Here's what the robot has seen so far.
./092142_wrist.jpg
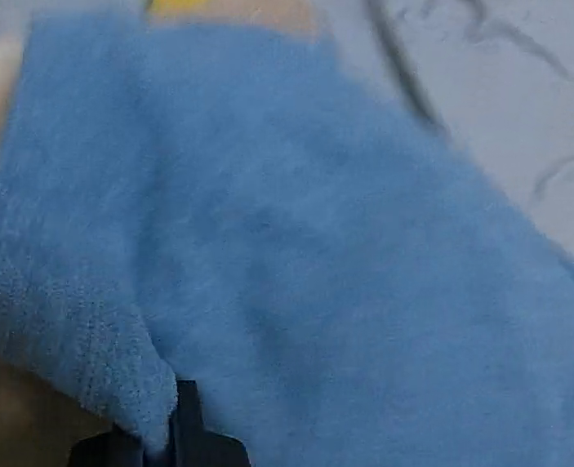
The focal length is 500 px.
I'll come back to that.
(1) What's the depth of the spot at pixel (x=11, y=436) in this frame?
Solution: Approx. 4.4 inches.
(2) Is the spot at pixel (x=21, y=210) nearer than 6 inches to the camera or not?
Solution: Yes.
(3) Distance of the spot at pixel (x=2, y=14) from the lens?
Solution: Approx. 10.3 inches.
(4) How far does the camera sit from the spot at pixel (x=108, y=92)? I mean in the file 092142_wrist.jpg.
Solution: Approx. 5.4 inches.
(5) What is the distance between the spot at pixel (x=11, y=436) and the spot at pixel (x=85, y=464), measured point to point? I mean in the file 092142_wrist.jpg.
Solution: Approx. 1.8 inches.
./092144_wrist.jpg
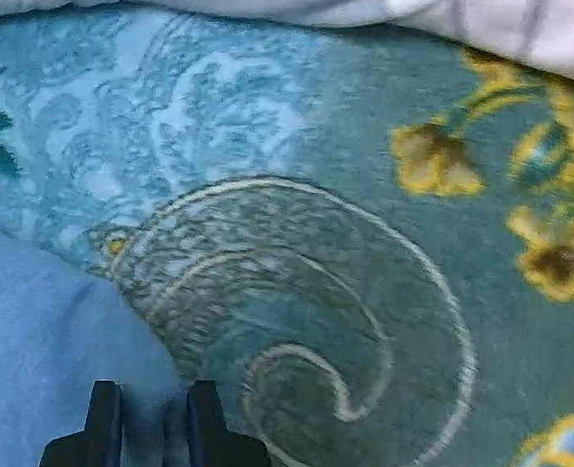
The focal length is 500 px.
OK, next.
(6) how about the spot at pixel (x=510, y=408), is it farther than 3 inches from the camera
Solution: Yes.
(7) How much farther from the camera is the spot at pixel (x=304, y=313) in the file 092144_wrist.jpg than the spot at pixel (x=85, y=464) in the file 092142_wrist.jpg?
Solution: 3.5 inches.
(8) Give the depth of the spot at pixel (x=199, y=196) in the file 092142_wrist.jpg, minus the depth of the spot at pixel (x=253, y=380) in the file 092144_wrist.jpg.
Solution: -1.3 inches.
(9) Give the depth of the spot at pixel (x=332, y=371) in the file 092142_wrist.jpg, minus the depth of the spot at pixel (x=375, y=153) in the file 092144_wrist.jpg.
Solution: -1.5 inches.
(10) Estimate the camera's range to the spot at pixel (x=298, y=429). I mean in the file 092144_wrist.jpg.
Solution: Approx. 6.7 inches.
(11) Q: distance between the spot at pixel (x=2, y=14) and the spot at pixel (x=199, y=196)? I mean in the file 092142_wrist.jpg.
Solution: Approx. 9.1 inches.
